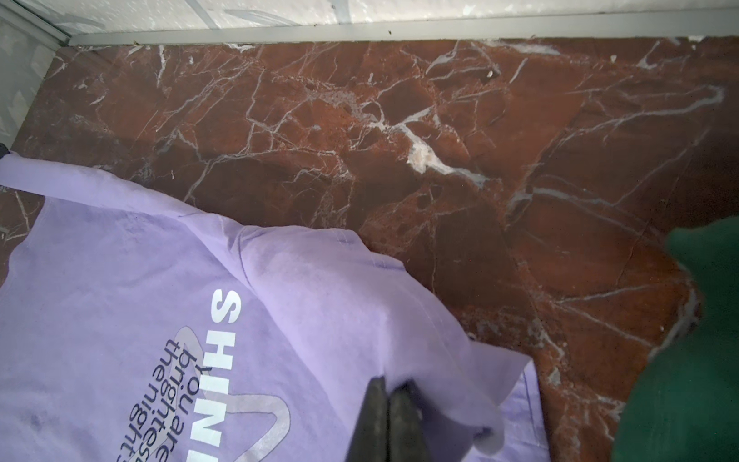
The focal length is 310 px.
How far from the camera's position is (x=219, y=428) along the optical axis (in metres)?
0.259

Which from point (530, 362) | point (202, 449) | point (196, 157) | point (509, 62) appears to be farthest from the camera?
point (196, 157)

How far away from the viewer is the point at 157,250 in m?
0.330

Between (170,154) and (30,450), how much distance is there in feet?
1.037

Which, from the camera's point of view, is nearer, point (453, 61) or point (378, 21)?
point (453, 61)

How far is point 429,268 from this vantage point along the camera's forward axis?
22.0cm

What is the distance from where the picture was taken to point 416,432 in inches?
2.83

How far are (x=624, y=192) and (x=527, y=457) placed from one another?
0.159 meters

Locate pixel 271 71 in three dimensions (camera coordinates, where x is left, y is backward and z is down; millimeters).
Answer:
(103, -323, -159)

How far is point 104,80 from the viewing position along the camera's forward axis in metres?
0.451

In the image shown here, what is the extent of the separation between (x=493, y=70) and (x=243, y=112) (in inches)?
9.79

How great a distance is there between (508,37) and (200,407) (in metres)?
0.377

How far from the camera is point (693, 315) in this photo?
160mm

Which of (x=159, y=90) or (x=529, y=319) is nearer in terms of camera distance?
(x=529, y=319)

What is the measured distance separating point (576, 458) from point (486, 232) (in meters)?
0.128

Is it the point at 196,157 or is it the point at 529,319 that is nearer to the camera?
the point at 529,319

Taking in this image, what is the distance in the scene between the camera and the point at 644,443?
0.150 meters

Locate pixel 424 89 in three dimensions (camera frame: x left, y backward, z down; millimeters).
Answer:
(-46, -250, -111)

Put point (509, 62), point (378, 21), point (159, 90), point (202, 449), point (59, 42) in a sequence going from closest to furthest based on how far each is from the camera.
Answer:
1. point (509, 62)
2. point (202, 449)
3. point (378, 21)
4. point (159, 90)
5. point (59, 42)

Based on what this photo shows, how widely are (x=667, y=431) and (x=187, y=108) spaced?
1.546 ft

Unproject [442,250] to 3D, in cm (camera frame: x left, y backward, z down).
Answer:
(-5.3, -21.9, 1.3)

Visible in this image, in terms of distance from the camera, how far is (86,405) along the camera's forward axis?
0.323 metres

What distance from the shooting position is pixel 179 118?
36.5 cm
